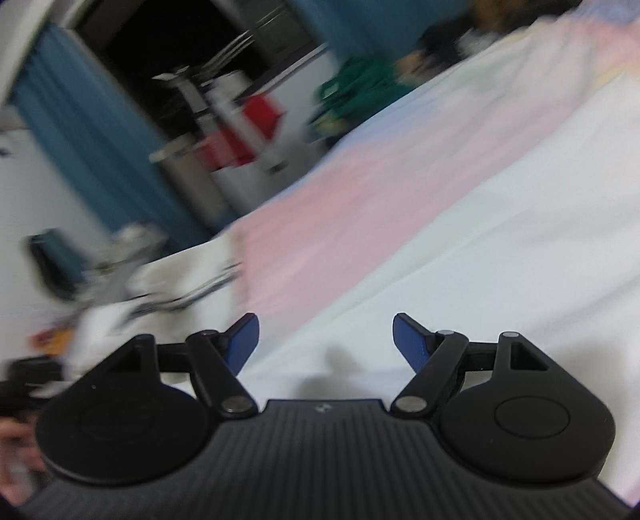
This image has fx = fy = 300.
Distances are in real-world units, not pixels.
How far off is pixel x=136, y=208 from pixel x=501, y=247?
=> 205.6 centimetres
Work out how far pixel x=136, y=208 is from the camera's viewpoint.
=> 168.1 centimetres
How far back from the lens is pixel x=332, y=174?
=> 48.0 centimetres
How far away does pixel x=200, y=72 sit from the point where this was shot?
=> 85.0 centimetres
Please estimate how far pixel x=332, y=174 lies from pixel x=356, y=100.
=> 77.9 centimetres
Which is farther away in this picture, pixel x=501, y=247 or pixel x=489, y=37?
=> pixel x=489, y=37
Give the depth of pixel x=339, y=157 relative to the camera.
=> 49.8 centimetres
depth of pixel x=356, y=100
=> 108.7 centimetres
